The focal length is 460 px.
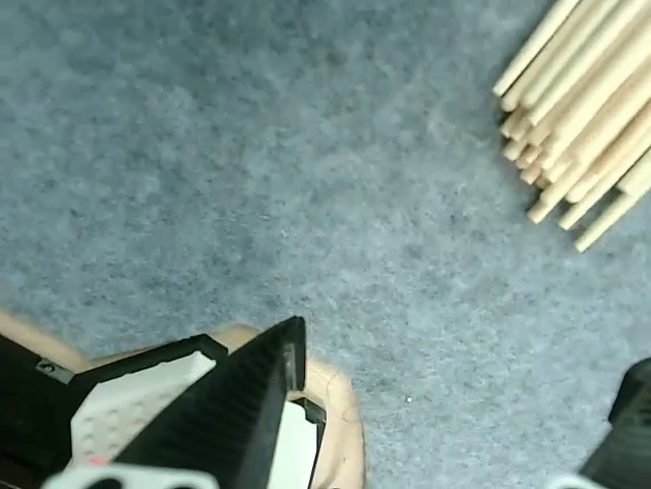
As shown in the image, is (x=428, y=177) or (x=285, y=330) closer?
(x=285, y=330)

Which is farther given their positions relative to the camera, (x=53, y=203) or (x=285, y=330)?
(x=53, y=203)

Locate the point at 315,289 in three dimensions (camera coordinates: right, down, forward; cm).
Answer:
(-0.8, 1.8, 18.2)

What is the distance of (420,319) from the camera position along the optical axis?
0.190 metres

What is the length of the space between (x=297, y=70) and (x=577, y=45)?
88 millimetres

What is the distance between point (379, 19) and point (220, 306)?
11.8 centimetres

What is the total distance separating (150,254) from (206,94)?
6.3 centimetres

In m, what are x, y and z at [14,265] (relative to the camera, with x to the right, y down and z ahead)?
(-0.119, 0.008, 0.170)

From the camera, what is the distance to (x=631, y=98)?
0.481 ft

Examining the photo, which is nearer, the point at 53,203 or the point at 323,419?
the point at 53,203

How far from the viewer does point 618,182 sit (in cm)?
16.8

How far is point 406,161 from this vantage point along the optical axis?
0.164 meters

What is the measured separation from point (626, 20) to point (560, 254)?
0.084 m

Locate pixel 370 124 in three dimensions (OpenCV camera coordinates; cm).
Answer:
(1.2, -4.1, 15.8)

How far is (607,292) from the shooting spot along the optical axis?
0.191 metres

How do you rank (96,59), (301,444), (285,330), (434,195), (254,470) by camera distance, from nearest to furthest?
1. (254,470)
2. (285,330)
3. (96,59)
4. (434,195)
5. (301,444)

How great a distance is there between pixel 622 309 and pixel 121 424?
0.208 metres

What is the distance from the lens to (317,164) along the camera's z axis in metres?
0.163

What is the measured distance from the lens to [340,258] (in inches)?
6.98

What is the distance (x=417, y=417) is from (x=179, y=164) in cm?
14.9

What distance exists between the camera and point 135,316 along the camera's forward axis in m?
0.181

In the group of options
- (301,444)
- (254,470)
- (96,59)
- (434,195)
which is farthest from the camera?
(301,444)

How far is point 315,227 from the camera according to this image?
172 mm
